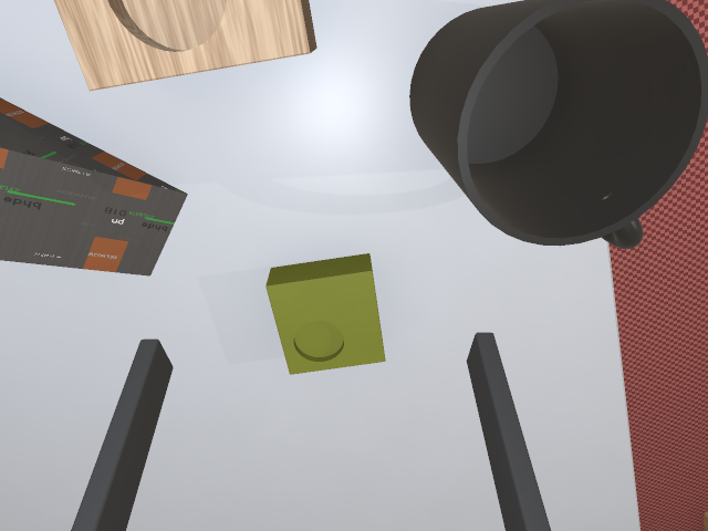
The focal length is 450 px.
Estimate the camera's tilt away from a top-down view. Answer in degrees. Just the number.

27

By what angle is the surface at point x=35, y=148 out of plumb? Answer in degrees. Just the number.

0

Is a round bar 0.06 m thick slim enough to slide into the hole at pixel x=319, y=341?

no

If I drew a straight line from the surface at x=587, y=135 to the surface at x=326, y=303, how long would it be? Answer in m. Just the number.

0.16

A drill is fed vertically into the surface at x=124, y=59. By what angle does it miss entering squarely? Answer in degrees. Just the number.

0

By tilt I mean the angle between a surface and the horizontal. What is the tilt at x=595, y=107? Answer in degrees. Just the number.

90

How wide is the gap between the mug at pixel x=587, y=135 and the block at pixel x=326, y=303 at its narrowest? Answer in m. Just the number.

0.07

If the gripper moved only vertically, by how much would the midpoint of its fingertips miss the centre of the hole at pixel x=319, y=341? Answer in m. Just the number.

0.08

